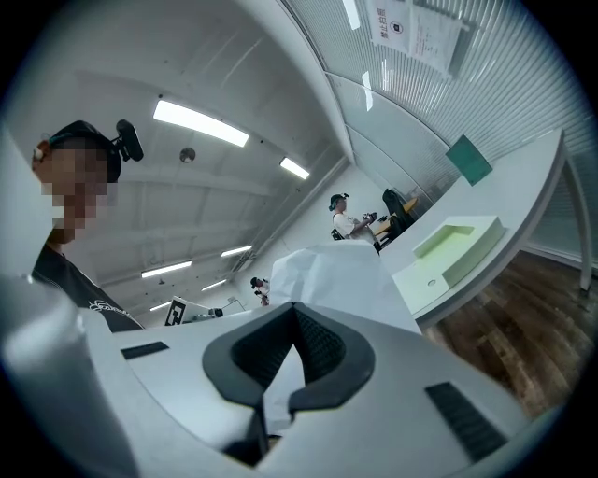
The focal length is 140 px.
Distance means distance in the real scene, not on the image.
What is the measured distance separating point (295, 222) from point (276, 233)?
906 mm

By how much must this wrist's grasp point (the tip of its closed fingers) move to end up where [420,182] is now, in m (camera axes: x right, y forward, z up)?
(1.746, 1.436, 0.800)

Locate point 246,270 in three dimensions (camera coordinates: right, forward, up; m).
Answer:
(-2.469, 6.521, -1.688)

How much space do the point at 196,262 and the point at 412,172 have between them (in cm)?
643.6

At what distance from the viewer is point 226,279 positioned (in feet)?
20.537

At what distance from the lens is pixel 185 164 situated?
220.8 centimetres

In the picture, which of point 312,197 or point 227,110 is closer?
point 227,110

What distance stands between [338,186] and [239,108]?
11.951 ft

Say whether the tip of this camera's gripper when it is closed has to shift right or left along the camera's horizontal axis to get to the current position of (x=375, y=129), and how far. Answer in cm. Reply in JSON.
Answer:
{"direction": "right", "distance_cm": 102.5}

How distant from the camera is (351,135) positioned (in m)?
2.289

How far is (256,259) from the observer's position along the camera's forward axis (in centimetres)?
634.3

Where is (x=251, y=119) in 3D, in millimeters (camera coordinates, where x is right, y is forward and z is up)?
(-917, 2317, 2342)

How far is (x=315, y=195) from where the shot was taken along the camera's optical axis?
4942 millimetres

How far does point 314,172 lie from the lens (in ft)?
13.989

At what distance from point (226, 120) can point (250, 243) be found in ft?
14.931

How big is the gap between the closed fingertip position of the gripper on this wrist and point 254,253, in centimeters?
625.5

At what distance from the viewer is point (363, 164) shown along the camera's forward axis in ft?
11.204

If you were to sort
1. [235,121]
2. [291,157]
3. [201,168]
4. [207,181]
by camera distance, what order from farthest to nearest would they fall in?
[291,157] > [207,181] > [201,168] > [235,121]

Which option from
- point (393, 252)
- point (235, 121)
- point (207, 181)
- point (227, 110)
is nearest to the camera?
point (393, 252)

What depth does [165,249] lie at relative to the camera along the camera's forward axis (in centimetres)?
331.1

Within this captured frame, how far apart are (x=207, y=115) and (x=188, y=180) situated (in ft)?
6.331

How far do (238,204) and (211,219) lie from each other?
93.8cm

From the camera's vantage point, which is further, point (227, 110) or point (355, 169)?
point (355, 169)

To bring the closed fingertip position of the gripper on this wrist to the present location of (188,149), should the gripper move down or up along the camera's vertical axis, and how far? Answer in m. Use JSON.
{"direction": "up", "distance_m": 1.067}

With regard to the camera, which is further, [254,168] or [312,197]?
[312,197]

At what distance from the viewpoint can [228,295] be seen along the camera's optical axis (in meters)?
6.055

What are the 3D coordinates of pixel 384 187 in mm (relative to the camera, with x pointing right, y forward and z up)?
(2370, 3375, 1315)
